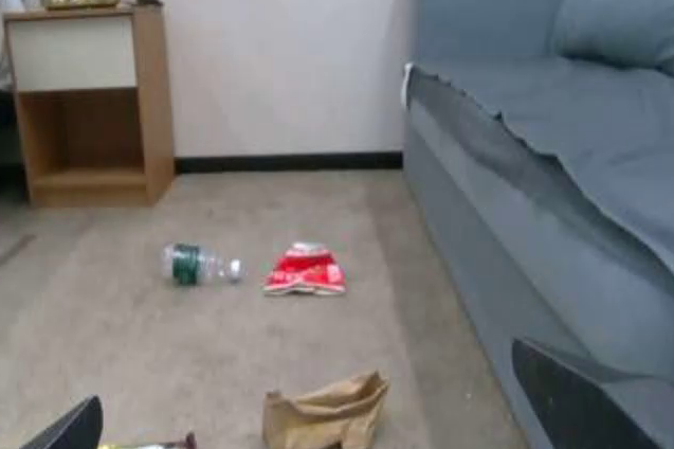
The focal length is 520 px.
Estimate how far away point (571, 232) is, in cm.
52.2
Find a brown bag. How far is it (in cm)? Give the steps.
Location: (303, 426)
Edges: (262, 433), (379, 410)
Size in the image = sqrt((379 - 262)^2 + (433 - 410)^2) = 119 px
True size ≈ 16.4 cm
Depth = focal length * true size / size in the image = 520 * 16.4 / 119 = 71.7 cm
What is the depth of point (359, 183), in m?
1.714
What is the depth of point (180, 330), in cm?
98.3
